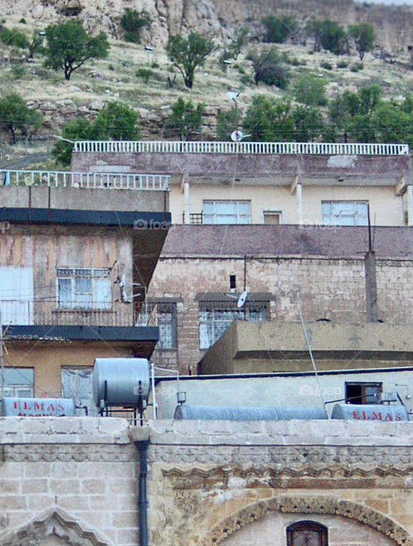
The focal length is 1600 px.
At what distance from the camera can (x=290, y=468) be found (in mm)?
28814

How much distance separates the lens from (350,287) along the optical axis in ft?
174

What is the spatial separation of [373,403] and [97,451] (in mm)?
8396

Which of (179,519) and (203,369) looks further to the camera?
(203,369)

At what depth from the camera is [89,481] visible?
1101 inches

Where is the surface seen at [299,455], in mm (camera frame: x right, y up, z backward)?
(1691, -3306, -28909)

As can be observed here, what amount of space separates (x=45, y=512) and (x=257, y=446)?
4.06 meters

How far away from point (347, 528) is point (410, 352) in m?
15.1

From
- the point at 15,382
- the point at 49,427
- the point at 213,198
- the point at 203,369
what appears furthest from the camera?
the point at 213,198

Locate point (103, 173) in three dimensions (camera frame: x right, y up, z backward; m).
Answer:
(-3.27, 3.15, -50.67)

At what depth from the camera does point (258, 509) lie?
28759 mm

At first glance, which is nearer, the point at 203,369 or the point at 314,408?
the point at 314,408

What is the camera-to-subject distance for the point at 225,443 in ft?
94.1

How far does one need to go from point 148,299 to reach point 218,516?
2212 cm

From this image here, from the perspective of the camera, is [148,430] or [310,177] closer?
[148,430]

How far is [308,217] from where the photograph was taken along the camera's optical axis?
190 ft

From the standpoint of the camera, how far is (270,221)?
57869 mm

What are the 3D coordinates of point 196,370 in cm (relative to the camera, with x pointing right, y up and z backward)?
(-32, -300, -4886)

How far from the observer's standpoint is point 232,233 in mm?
52619

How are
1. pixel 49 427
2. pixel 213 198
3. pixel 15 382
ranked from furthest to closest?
pixel 213 198
pixel 15 382
pixel 49 427

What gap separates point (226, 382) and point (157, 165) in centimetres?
2400

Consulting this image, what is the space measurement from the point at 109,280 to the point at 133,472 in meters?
12.2

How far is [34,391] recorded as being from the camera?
38615 millimetres
